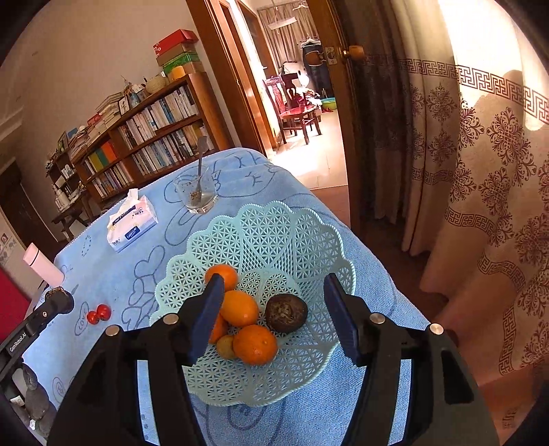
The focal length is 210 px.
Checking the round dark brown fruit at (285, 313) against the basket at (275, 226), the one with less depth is the round dark brown fruit.
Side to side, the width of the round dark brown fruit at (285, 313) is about 4 centimeters.
